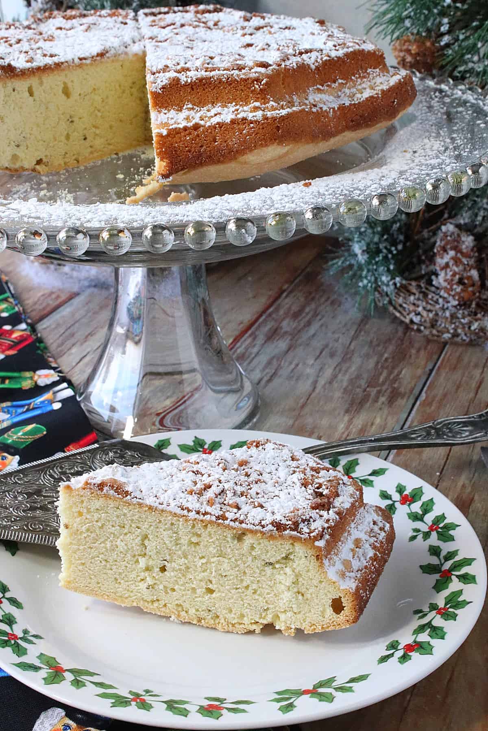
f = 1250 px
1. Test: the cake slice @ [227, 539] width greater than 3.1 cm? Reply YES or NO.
YES
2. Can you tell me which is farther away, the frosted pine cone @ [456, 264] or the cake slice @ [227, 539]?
The frosted pine cone
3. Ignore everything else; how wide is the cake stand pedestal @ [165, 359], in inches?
3.3 in
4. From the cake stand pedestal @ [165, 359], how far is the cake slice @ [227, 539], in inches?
7.5 in
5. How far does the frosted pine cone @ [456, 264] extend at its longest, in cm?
4.4 cm
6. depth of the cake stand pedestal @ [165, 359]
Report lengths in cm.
63.8 cm
